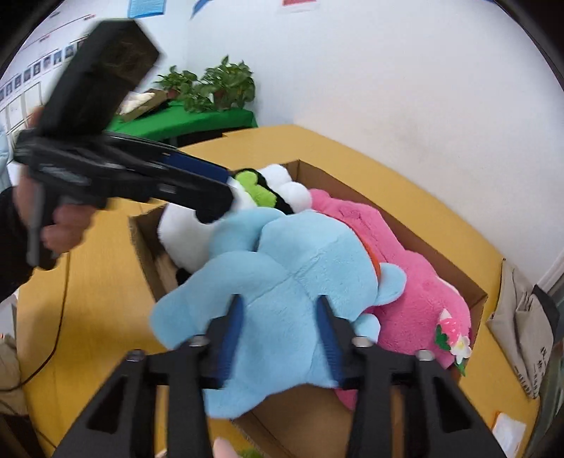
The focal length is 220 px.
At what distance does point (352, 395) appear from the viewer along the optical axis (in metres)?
0.15

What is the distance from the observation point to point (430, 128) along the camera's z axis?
0.39 m

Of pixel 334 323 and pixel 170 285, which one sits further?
pixel 170 285

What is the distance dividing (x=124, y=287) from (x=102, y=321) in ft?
0.19

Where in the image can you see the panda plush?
(197, 229)

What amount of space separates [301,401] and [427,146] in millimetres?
599

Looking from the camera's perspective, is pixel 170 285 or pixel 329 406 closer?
pixel 329 406

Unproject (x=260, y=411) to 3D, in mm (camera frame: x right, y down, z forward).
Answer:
(-17, 155, 156)

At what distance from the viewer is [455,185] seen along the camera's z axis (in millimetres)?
401

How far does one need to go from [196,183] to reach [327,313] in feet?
0.33

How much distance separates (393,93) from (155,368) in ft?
2.21

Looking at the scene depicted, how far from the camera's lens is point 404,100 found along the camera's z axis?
1.335 ft

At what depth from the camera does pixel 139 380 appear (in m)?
0.05

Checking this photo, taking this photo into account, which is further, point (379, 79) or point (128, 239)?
point (379, 79)

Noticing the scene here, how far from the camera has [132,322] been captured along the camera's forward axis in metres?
0.20

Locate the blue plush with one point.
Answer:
(300, 282)

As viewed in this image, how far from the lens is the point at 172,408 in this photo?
45 mm

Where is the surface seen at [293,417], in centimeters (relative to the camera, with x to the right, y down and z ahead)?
(1.4, 16.2, 15.3)

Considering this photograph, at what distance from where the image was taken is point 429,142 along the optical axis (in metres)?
0.41

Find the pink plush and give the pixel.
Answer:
(405, 299)
